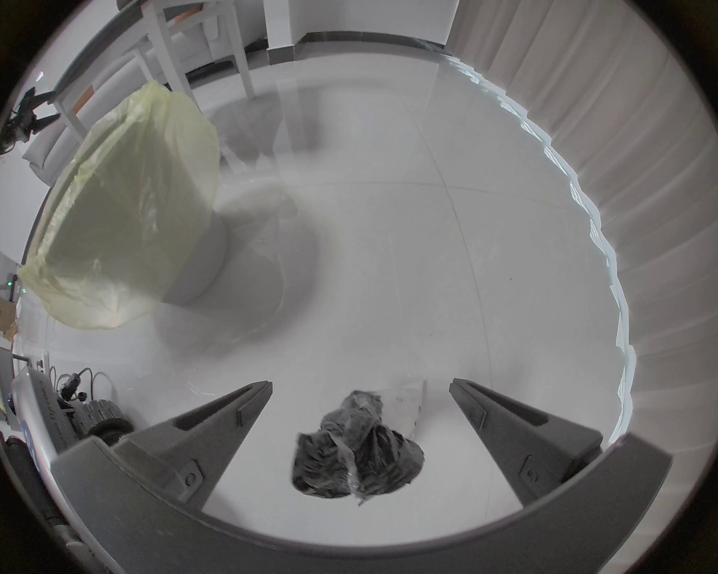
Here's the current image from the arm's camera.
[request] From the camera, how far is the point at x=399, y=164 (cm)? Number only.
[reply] 36.6
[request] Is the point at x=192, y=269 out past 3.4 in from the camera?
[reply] yes
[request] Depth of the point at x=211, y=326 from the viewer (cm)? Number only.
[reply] 25.1
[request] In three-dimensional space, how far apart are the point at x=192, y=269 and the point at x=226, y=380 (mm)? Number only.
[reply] 165
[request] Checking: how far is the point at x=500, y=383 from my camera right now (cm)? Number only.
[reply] 25.6
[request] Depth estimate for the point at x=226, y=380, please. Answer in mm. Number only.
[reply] 231
